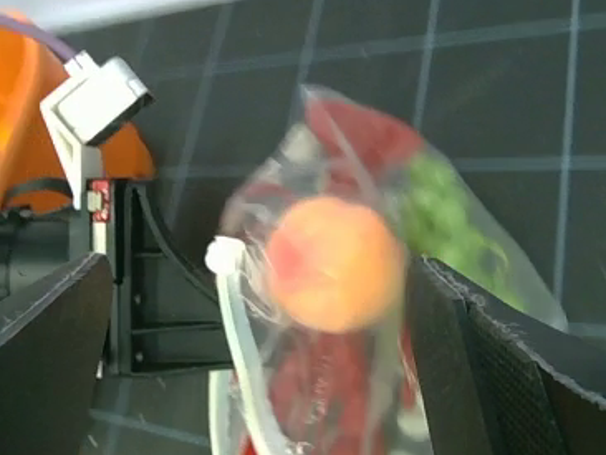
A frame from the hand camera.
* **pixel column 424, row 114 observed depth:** 48.5 centimeters.
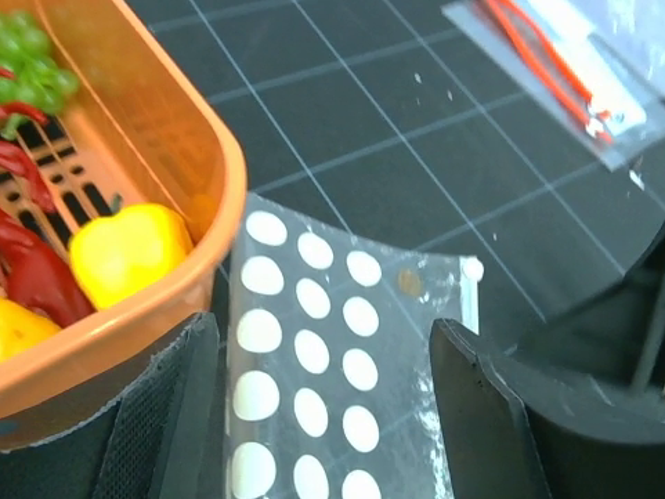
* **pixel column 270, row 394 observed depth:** 30.9 centimeters.
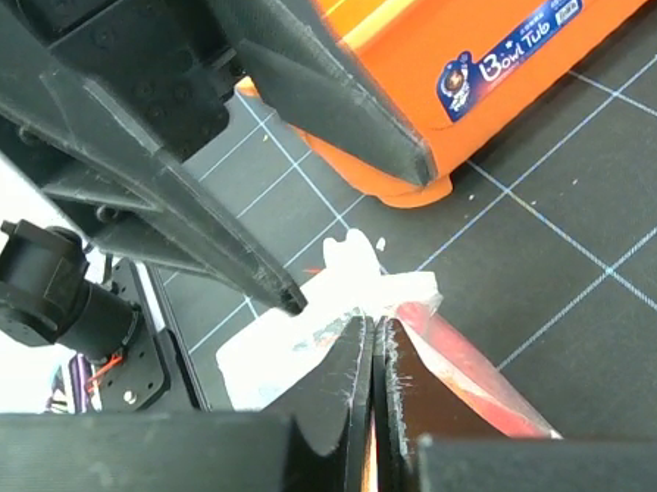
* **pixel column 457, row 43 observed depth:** 35.3 centimeters.
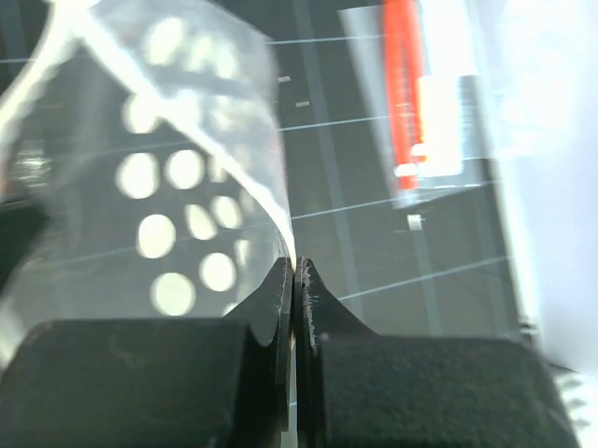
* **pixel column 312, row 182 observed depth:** 44.9 centimeters.
